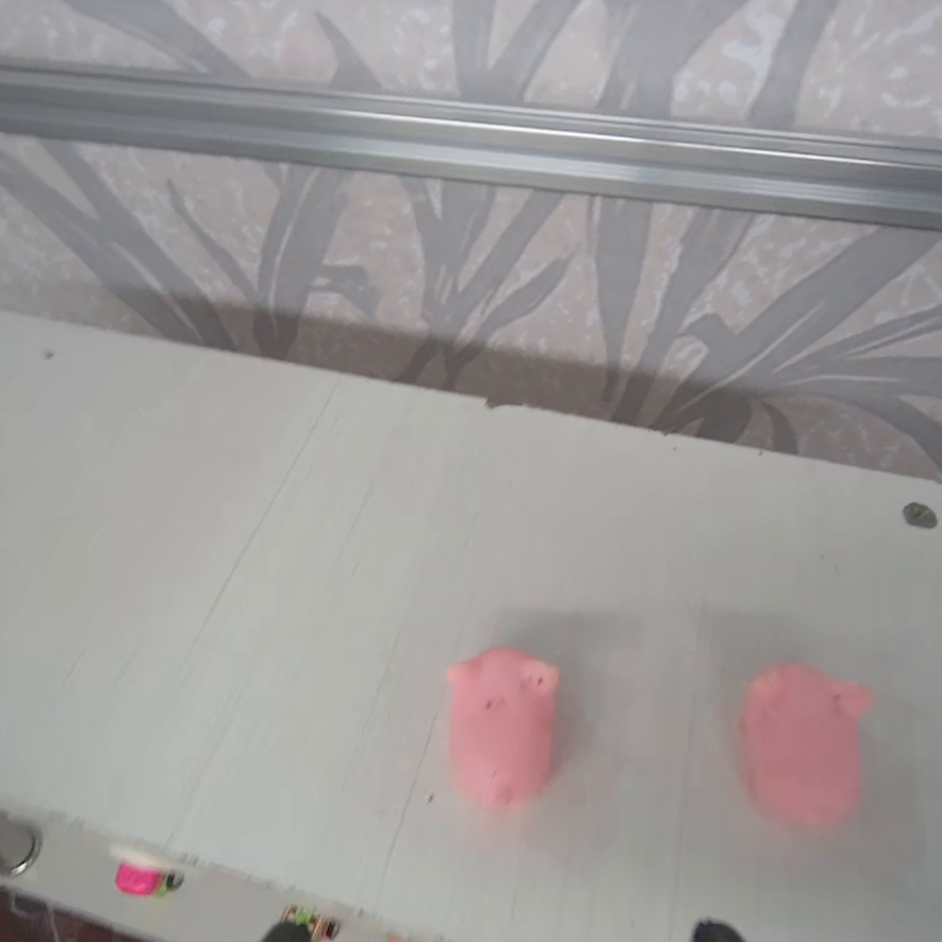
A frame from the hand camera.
### Hey, quick one: which is bigger in the real world, the pink pig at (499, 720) or the top board at (95, 578)?
(A) the pink pig (B) the top board
B

### Given the top board at (95, 578), is the pink pig left or right of it in the image?
(A) left (B) right
B

### In this photo, which way must the pink pig travel vertically to reach the top board at (95, 578): up or down?
(A) down (B) up
B

